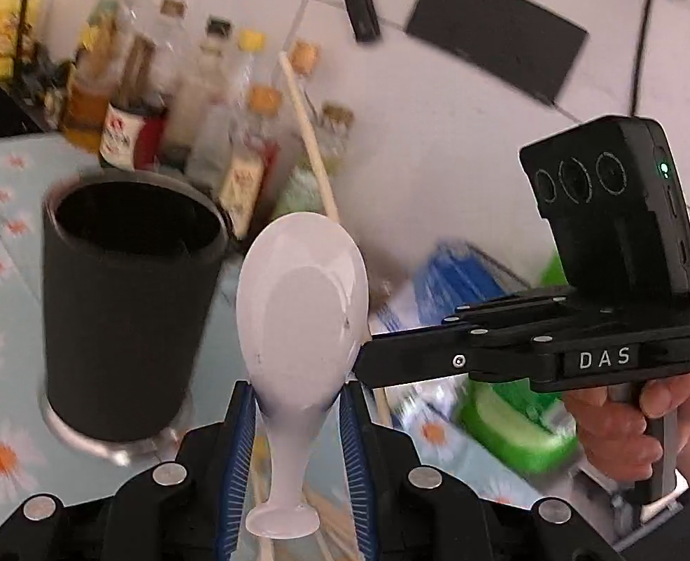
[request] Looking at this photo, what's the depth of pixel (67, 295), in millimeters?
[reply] 176 millimeters
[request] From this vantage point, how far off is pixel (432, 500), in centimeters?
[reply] 7.1 centimeters
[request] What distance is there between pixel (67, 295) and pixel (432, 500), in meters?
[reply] 0.185 meters
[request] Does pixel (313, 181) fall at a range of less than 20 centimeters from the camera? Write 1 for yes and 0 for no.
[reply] 0
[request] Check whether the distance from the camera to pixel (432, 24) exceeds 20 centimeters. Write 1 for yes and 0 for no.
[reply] 1
